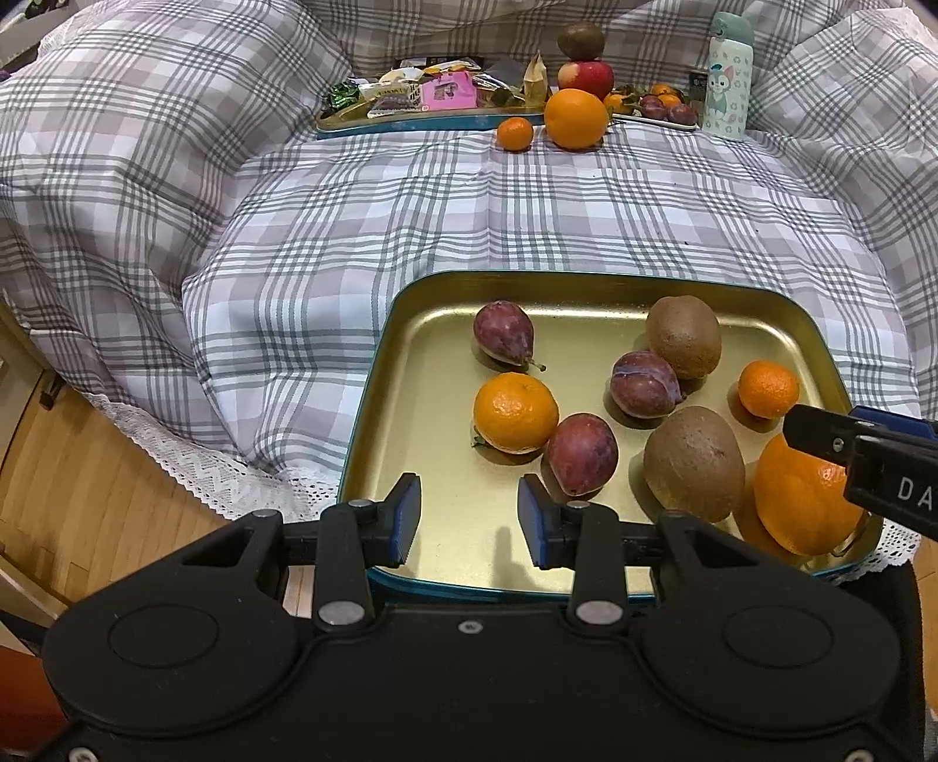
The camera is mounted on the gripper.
- After a horizontal flip of the image, would the large orange seen at (804,503) sit on the left side of the plum?
- Yes.
- For a vector drawn from the plum to the bottle seen at (727,77) in image coordinates, does its horizontal component point left or right?
- Right.
- With col = 1 - int(2 * x / width), which index would the large orange seen at (804,503) get, column 1 or column 0?
- Column 0.
- Viewing this image upside down (turned, not mirrored), which side of the small mandarin seen at (515,133) is the bottle seen at (727,77) on, left or right?
- Left.
- Suppose a person claims the plum is closer to the lens than the bottle seen at (727,77). Is that person right or wrong?
- Right.
